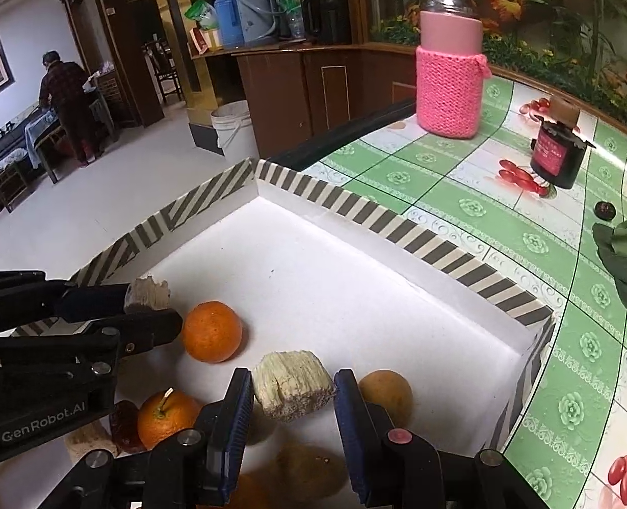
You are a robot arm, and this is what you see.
Report the depth difference of the spot at pixel 141,238 with respect to the spot at pixel 525,432. Report lengths in centimeters.
Answer: 8cm
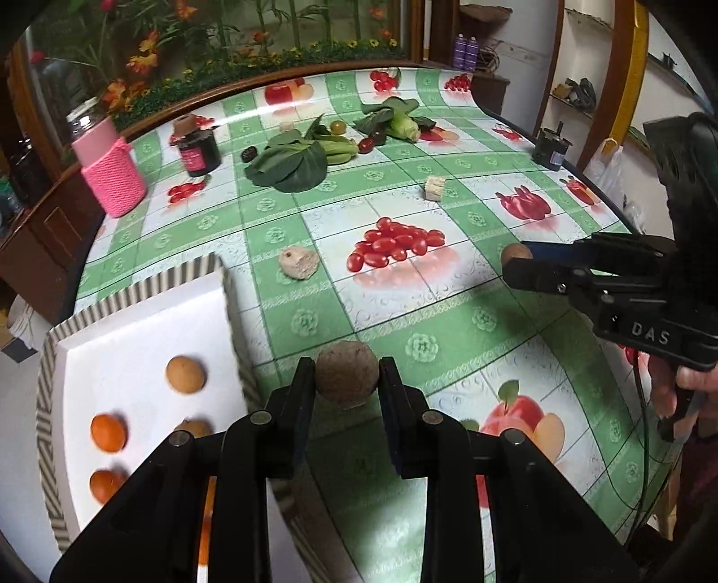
Report the depth difference of the spot at pixel 451,154 with respect to the spot at pixel 456,454. Report lengths in centimeters.
Answer: 28cm
